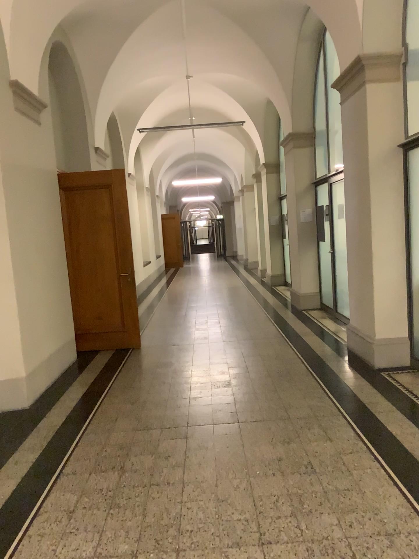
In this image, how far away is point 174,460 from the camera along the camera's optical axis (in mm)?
3057

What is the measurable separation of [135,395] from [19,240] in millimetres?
1789

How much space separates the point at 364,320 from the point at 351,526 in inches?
109

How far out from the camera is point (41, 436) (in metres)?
3.58

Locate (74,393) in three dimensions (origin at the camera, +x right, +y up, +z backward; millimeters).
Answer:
(-1319, -1116, -4504)

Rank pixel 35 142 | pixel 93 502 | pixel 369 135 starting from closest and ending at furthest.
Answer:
pixel 93 502 < pixel 369 135 < pixel 35 142

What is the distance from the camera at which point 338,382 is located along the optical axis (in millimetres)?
4297

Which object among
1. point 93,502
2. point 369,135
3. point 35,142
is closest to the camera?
point 93,502

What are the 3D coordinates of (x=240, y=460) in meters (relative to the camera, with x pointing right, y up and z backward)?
(0.19, -1.18, -3.00)

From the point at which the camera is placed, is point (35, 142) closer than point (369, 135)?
No

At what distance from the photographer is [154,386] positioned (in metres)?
4.54

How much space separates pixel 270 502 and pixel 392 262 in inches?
115

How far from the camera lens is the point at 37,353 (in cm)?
458

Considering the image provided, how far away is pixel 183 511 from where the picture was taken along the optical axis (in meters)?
2.51

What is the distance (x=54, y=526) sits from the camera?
2.46 metres

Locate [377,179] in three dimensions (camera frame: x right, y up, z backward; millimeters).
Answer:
(1642, 970, -4566)

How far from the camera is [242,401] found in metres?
4.00

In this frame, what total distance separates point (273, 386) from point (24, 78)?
3.86 meters

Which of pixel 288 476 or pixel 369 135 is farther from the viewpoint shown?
pixel 369 135

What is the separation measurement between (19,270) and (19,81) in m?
1.86

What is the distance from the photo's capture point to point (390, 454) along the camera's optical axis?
2945mm

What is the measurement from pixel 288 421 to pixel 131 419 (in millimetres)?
1266

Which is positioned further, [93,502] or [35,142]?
[35,142]
